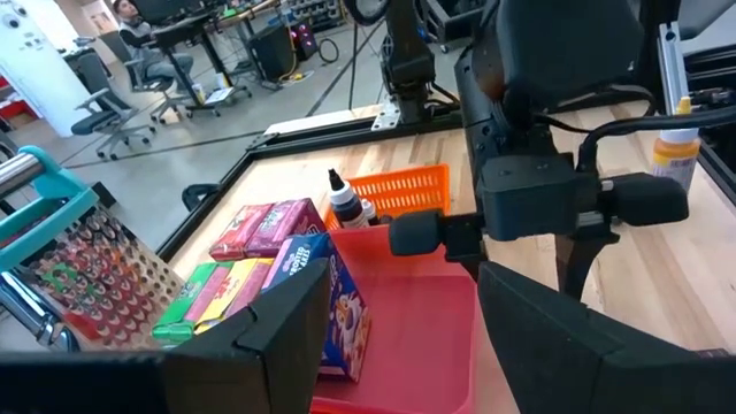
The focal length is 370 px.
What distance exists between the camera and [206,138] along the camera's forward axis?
141.00 inches

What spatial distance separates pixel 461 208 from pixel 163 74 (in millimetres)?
4211

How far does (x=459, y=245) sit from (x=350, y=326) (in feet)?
0.432

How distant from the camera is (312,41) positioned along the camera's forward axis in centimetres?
466.0

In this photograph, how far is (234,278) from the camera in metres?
0.298

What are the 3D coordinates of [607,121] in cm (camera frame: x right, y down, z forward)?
(34.8, -13.1, 54.4)

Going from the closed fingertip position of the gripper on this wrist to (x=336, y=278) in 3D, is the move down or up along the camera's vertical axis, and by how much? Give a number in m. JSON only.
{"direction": "down", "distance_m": 0.039}

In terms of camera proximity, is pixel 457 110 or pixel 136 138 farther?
pixel 136 138

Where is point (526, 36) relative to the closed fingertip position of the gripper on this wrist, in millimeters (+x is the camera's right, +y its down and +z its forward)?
(62, -101, 63)

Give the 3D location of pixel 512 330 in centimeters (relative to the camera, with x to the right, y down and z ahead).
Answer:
(3.3, 2.8, 8.6)

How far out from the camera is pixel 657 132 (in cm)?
49.0

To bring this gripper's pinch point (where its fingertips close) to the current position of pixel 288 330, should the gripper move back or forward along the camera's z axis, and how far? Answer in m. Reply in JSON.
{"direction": "back", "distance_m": 0.041}

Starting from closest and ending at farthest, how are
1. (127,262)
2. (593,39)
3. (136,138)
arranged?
(593,39) < (127,262) < (136,138)

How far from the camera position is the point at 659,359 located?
55 mm

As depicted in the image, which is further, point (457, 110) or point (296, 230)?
point (457, 110)

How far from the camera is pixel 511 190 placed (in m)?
0.195

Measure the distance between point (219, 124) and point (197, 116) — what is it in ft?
2.194

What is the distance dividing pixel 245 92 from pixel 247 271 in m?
4.661

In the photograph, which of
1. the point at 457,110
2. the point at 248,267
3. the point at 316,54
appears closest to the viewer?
the point at 248,267

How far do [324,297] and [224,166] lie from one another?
10.168 feet

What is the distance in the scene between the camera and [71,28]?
4.338 m

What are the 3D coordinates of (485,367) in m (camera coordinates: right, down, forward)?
(0.097, 0.133, 0.314)

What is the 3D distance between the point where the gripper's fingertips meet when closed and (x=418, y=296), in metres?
0.296

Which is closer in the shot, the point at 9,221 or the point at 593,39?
the point at 593,39

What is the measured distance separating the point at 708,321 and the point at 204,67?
5.228 m

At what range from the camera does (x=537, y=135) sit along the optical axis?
23.9 cm

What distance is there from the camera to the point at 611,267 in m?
0.354
